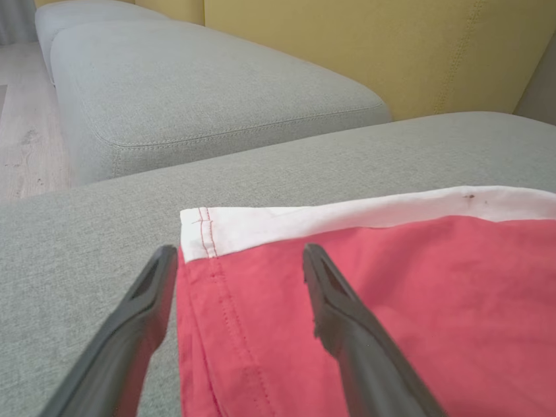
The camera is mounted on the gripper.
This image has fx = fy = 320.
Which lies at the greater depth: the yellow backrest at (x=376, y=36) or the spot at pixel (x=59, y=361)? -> The yellow backrest at (x=376, y=36)
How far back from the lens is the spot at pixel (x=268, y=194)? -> 23.7 cm
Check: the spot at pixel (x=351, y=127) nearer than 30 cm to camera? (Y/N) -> N
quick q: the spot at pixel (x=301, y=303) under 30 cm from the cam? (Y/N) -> Y
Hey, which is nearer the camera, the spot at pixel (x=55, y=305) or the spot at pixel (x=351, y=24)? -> The spot at pixel (x=55, y=305)
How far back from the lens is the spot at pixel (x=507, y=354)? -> 14.2 cm
